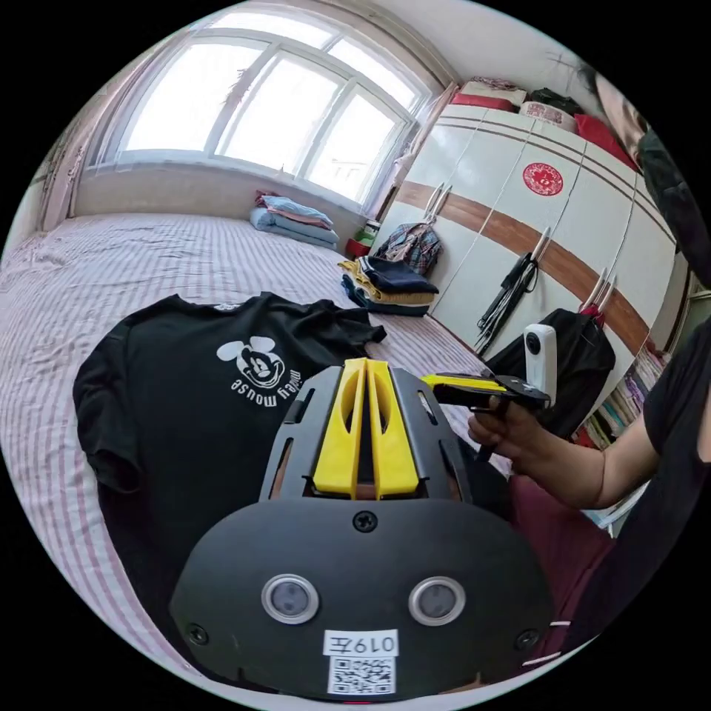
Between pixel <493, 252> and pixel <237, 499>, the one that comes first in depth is pixel <237, 499>.
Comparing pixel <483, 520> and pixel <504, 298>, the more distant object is pixel <504, 298>.
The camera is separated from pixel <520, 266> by 105.4 centimeters.
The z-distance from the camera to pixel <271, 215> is 106.4 centimeters.
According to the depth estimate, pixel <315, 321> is 47.3 centimeters from the camera.
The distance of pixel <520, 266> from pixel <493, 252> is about 23.9 centimeters.
